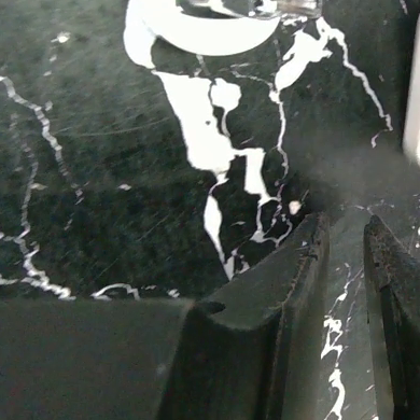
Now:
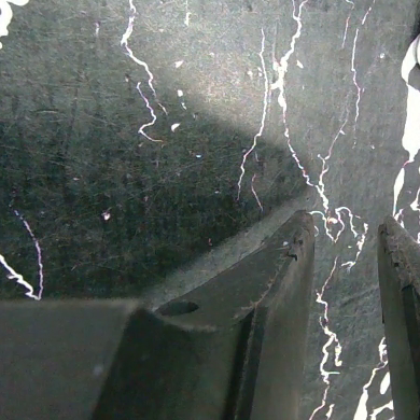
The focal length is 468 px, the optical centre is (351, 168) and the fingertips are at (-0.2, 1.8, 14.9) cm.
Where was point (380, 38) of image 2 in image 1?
[40, 5]
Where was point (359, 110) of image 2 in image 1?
[57, 141]
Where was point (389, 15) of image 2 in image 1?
out of view
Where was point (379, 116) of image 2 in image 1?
[114, 138]
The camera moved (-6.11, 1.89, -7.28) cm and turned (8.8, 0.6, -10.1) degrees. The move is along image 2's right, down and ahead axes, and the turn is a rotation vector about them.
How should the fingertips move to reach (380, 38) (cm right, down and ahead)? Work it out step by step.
Match in image 1: (40, 5)
Lens distortion: small
Corrected for the turn = (40, 5) rotated by (-8.8, -0.6, 10.1) degrees = (74, 32)
Shift in x = 74 - 380 = -306 px
Pixels from centre = 74 - 351 = -277 px
Depth = (focal length × move right - pixels from centre × move ahead) / shift = (468 × (-6.11) - (-277) × (-7.28)) / (-306) = (-2859.48 - 2016.56) / (-306) = -4876.04 / (-306) = 15.9 cm
Right of the camera = (x - centre x) × depth / focal length = (380 - 351) × 15.9 / 468 = 1.0 cm
Down from the camera = (y - centre y) × depth / focal length = (38 - 168) × 15.9 / 468 = -4.4 cm
Offset = (right, down, depth) - fingertips = (1.0, -4.4, 15.9) - (-0.2, 1.8, 14.9) = (1.2, -6.2, 1.0) cm
Between the fingers? no
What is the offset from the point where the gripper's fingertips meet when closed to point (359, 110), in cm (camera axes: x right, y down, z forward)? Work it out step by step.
Match in image 1: (57, 141)
Lens distortion: small
Corrected for the turn = (57, 141) rotated by (-8.8, -0.6, 10.1) degrees = (55, 161)
Shift in x = 55 - 359 = -304 px
Pixels from centre = 55 - 351 = -296 px
Depth = (focal length × move right - pixels from centre × move ahead) / shift = (468 × (-6.11) - (-296) × (-7.28)) / (-304) = (-2859.48 - 2154.88) / (-304) = -5014.36 / (-304) = 16.5 cm
Right of the camera = (x - centre x) × depth / focal length = (359 - 351) × 16.5 / 468 = 0.3 cm
Down from the camera = (y - centre y) × depth / focal length = (110 - 168) × 16.5 / 468 = -2.0 cm
Offset = (right, down, depth) - fingertips = (0.3, -2.0, 16.5) - (-0.2, 1.8, 14.9) = (0.5, -3.8, 1.6) cm
Between the fingers? no
